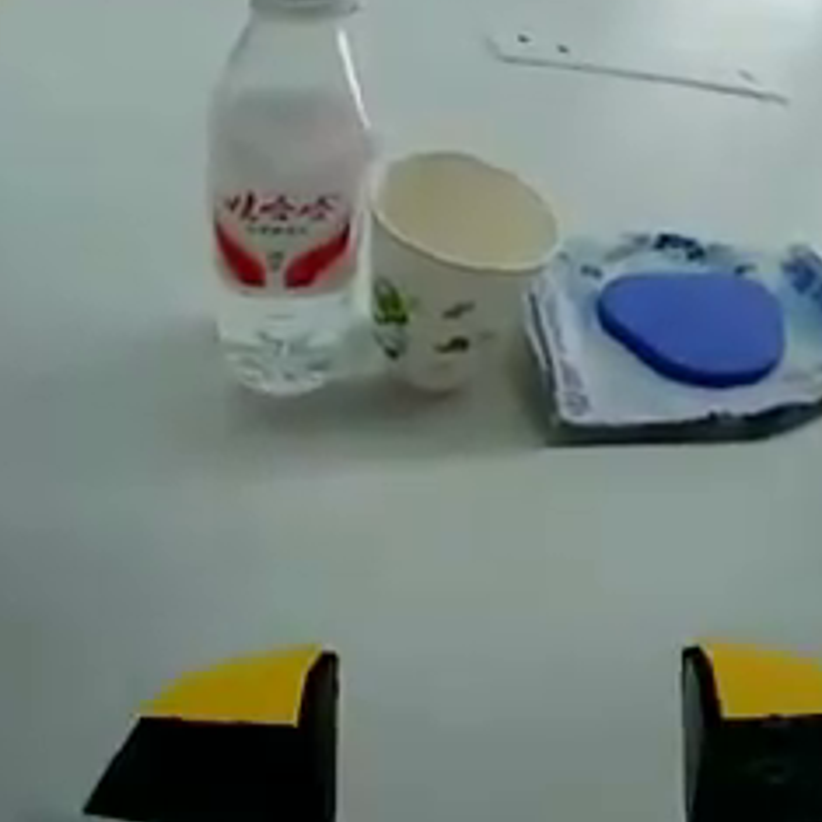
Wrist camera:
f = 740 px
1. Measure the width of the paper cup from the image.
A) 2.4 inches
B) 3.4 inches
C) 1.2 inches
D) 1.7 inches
A
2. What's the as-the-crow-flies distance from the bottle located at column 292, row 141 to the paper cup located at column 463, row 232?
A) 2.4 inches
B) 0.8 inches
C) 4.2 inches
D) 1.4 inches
C
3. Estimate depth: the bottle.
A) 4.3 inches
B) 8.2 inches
B
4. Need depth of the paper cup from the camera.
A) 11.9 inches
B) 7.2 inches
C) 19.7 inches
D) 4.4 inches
A
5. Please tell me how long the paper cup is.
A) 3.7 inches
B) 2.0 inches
A
